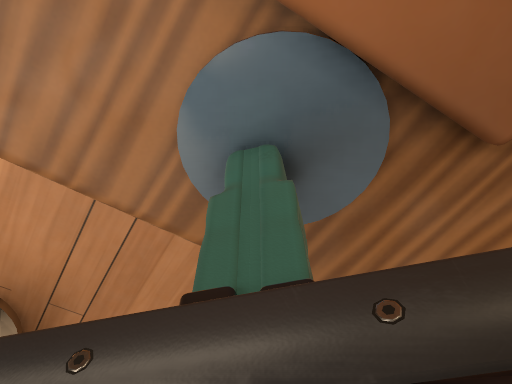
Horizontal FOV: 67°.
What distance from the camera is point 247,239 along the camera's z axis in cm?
10.1

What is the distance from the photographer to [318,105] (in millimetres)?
138

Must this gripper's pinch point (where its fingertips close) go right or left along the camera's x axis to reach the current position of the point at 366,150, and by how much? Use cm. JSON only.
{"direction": "right", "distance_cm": 4.2}

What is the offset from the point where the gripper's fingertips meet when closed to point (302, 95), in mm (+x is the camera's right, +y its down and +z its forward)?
(16, -25, -16)

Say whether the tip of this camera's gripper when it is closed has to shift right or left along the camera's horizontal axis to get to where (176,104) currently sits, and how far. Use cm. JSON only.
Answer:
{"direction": "left", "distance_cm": 2.9}

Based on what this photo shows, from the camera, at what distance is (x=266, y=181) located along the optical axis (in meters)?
0.122

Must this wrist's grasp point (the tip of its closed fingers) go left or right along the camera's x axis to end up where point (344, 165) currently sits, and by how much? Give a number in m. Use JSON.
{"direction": "right", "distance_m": 0.034}

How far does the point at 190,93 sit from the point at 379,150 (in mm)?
74

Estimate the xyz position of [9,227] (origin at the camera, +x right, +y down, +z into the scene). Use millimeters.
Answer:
(-770, 111, 1205)

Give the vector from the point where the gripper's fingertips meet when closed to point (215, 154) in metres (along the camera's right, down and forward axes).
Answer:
(-0.016, -0.006, -0.004)

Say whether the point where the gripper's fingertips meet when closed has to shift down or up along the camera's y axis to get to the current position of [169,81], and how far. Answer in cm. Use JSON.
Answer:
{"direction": "up", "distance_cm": 3.0}

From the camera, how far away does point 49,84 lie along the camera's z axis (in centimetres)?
13.6

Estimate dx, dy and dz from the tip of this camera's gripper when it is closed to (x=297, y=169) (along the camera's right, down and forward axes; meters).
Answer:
(0.016, 0.000, 0.000)

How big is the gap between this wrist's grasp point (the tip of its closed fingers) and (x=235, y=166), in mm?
18

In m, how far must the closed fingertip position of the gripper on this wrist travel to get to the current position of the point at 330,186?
0.031

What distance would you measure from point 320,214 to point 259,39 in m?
0.075

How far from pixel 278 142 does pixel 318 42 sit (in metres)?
0.038

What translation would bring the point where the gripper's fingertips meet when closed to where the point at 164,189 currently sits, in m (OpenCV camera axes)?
(-0.039, 0.008, 0.007)

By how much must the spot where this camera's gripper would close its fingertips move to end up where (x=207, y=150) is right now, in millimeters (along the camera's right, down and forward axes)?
(-19, -7, -5)

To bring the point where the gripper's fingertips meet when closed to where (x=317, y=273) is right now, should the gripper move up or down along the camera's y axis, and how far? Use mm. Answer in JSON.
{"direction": "down", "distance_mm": 48}
